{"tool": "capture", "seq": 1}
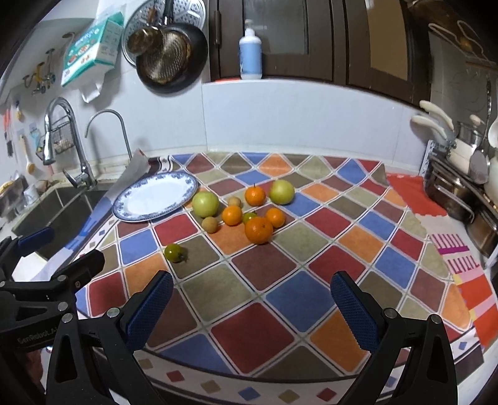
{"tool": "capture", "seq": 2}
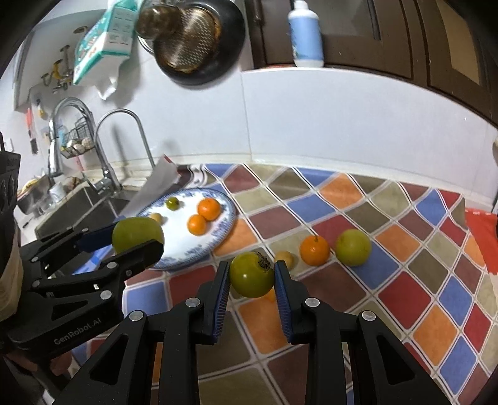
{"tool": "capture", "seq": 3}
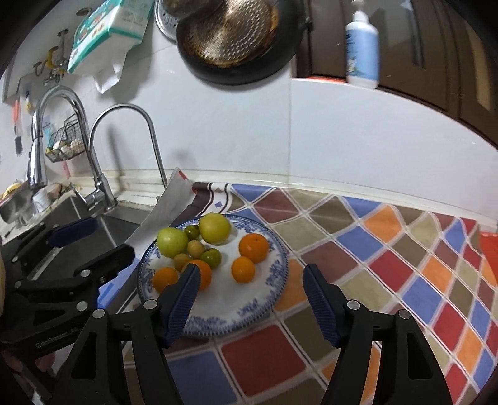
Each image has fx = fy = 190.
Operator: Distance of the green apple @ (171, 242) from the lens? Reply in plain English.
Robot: In this image, the depth of the green apple @ (171, 242) is roughly 259 mm.
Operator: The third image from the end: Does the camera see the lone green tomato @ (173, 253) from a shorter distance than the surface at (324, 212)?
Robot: yes
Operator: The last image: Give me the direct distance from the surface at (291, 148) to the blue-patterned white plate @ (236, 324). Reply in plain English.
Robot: The real-world distance between the surface at (291, 148) and the blue-patterned white plate @ (236, 324) is approximately 295 mm.
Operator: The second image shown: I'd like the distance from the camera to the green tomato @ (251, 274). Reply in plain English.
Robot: From the lens, the green tomato @ (251, 274) is about 102 mm away.
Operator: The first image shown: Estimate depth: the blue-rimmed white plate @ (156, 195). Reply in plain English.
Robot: The blue-rimmed white plate @ (156, 195) lies at roughly 426 mm from the camera.
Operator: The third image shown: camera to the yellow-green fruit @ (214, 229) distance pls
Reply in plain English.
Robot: The distance between the camera and the yellow-green fruit @ (214, 229) comes out to 277 mm.
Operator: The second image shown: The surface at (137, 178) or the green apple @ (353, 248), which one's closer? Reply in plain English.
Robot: For the green apple @ (353, 248) versus the surface at (137, 178), closer to the camera is the green apple @ (353, 248).
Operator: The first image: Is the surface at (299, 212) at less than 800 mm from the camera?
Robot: yes
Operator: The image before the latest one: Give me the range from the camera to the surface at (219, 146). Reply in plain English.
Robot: The z-distance from the camera to the surface at (219, 146) is 437 mm.
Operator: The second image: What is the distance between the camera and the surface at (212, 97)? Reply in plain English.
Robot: Judging by eye, the surface at (212, 97) is 359 mm from the camera.
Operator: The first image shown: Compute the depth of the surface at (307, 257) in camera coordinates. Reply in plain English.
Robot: From where the picture was taken, the surface at (307, 257) is about 272 mm away.
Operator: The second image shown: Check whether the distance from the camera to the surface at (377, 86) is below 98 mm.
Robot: no
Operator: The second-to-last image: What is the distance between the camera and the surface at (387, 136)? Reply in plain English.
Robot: The range from the camera to the surface at (387, 136) is 283 mm.
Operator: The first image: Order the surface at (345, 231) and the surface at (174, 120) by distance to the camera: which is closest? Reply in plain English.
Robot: Depth-wise, of the surface at (345, 231) and the surface at (174, 120), the nearer is the surface at (345, 231).
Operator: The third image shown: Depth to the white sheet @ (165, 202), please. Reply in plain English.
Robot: The camera is separated from the white sheet @ (165, 202) by 336 mm.
